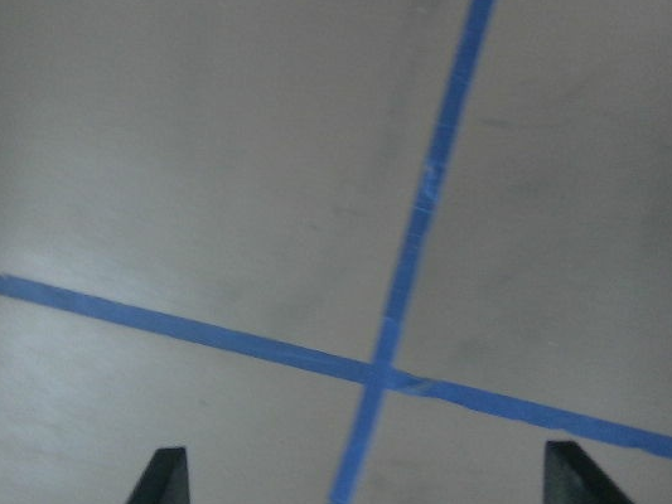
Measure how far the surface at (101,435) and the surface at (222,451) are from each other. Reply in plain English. About 5.8 centimetres, straight-line.
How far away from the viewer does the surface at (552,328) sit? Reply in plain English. The camera is 27.5 centimetres from the surface at (552,328).
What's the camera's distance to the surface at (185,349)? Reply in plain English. 27.1 centimetres from the camera.
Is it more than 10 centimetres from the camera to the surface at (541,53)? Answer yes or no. Yes.
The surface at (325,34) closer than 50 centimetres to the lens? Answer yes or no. Yes.
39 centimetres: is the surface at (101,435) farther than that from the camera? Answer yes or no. No.
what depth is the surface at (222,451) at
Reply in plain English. Its depth is about 27.9 centimetres.
